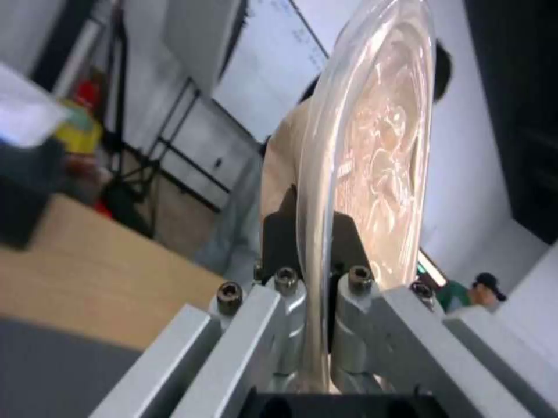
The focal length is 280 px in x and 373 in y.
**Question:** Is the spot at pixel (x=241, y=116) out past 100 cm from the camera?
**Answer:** Yes

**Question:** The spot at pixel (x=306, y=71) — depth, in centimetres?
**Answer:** 272

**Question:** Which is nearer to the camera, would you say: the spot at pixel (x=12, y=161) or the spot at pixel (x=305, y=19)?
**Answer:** spot at pixel (x=12, y=161)

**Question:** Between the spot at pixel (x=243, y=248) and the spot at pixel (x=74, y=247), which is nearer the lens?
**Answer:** spot at pixel (x=74, y=247)

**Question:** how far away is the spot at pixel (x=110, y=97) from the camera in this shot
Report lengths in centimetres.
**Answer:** 222

